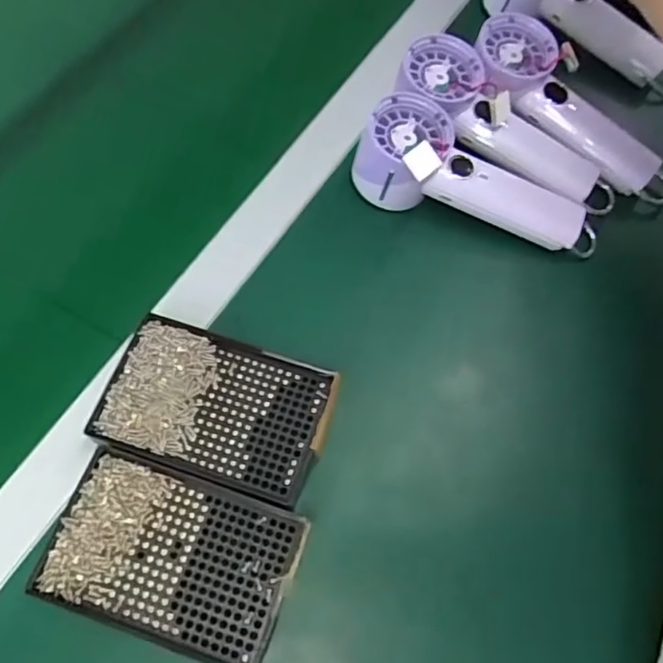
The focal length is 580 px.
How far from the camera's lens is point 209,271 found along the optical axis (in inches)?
24.01

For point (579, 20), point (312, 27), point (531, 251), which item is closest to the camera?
point (531, 251)

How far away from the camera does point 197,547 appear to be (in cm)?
34.6

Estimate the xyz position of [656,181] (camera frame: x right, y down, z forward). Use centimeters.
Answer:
(25.8, -11.9, 45.5)

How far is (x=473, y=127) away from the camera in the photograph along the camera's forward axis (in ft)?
1.431

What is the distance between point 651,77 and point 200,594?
538mm

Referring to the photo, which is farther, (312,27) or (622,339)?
(312,27)

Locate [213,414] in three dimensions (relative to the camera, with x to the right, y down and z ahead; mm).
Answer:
(-76, 53, 376)

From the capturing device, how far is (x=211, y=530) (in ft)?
1.145

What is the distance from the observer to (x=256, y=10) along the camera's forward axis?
43.84 inches

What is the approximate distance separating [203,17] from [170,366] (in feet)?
3.257

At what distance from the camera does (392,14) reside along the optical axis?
1.172m

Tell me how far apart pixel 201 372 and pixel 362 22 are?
1.034m

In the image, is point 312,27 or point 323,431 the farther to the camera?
point 312,27

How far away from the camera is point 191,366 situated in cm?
38.5

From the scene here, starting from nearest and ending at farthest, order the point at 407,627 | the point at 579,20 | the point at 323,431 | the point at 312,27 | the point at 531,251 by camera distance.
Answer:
the point at 323,431 → the point at 407,627 → the point at 531,251 → the point at 579,20 → the point at 312,27

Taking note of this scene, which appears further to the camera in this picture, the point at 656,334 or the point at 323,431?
the point at 656,334

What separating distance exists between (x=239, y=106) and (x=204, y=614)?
126.7cm

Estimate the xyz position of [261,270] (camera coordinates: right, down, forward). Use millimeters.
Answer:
(-52, -45, 432)

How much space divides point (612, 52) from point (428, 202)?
228mm

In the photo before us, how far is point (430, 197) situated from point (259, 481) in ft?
0.798

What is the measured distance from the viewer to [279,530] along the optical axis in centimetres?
35.0

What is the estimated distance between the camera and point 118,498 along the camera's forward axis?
35.0cm
